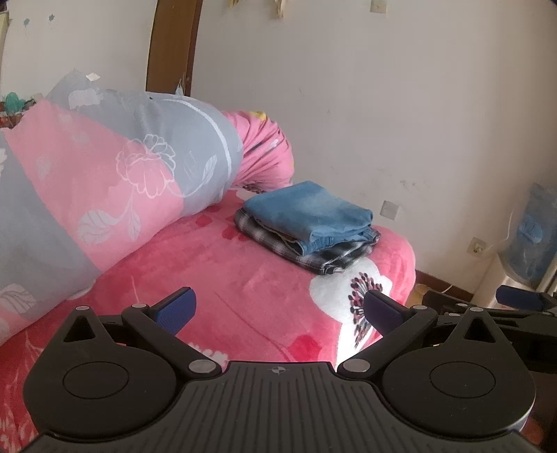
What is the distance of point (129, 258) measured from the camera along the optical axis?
0.400 m

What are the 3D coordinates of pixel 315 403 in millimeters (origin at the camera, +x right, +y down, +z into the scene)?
(8, 38, 48)

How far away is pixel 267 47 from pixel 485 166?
4.056ft

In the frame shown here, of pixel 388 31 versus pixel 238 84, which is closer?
pixel 388 31

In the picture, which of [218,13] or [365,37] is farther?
[218,13]

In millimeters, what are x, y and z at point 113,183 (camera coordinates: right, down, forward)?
(-226, -66, 301)

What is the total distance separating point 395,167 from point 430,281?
60.9cm

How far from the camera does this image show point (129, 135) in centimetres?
34.9

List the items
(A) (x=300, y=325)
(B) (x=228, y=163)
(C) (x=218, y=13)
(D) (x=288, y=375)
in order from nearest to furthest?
(D) (x=288, y=375) < (A) (x=300, y=325) < (B) (x=228, y=163) < (C) (x=218, y=13)

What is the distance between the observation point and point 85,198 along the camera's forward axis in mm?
267

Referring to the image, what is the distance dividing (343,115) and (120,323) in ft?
4.118

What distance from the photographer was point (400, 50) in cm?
85.5

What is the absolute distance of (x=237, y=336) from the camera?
0.297 metres

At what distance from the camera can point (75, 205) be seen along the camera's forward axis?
0.255 m

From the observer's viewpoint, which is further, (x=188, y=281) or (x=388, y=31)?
(x=388, y=31)

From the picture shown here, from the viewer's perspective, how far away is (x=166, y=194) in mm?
378

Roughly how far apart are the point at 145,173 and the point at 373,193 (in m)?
1.080

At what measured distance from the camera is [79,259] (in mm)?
263

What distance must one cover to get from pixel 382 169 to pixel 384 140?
0.450 ft

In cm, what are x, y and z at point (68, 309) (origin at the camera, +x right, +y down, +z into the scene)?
(-30.0, 11.0, 27.1)

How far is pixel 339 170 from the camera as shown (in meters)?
1.252

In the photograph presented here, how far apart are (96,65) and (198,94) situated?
961mm

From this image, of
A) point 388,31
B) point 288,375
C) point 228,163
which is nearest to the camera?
point 288,375
